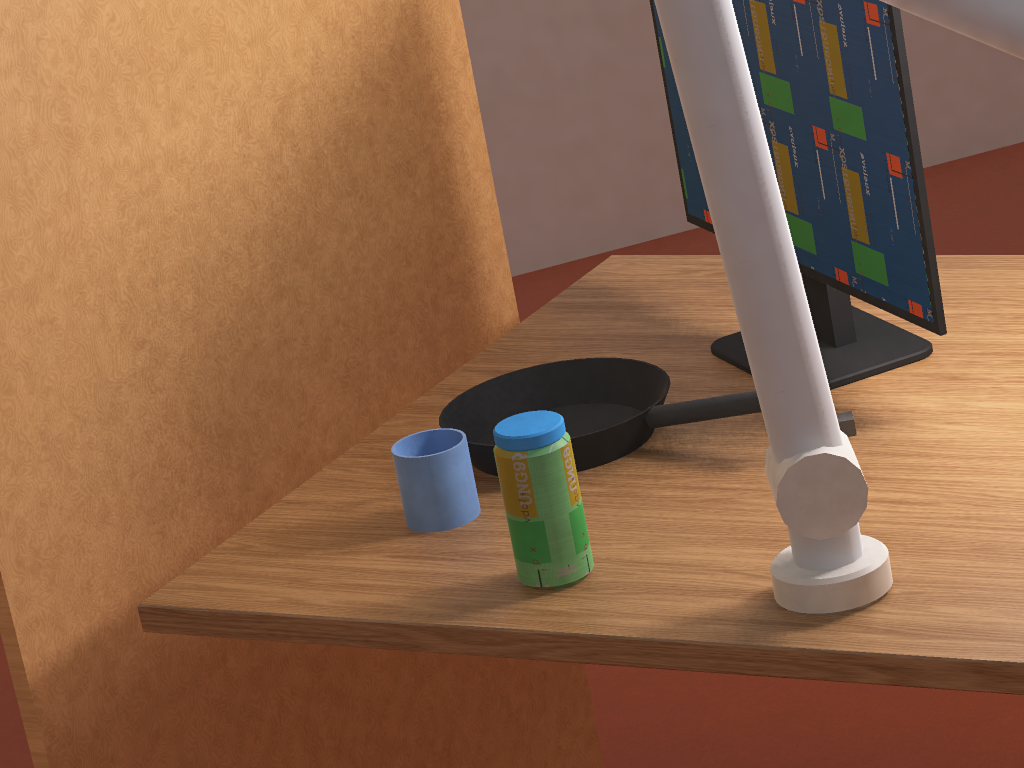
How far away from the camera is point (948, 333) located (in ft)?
11.763

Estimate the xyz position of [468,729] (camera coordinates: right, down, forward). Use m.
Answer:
(-0.052, 0.414, 4.088)

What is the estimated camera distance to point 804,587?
9.709 ft

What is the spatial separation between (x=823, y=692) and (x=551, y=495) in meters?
1.940

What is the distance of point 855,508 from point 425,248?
45.29 inches

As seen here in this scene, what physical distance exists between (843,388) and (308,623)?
2.132ft

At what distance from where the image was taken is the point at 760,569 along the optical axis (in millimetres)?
3087

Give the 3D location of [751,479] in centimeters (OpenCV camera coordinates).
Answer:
(23.1, 9.2, 329.7)

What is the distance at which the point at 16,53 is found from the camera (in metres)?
3.344

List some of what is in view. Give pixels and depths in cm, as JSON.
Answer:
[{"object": "pan", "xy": [589, 405], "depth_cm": 356.4}, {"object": "monitor", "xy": [836, 175], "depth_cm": 342.8}]

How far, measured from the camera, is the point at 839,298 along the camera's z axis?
140.22 inches

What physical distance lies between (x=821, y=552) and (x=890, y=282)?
0.499 m

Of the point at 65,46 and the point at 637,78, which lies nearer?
the point at 65,46

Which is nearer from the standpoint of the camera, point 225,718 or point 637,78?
point 225,718

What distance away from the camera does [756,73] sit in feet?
11.592

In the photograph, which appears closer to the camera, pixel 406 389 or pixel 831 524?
pixel 831 524

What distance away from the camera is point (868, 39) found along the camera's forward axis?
10.742ft

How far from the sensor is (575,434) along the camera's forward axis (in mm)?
3490
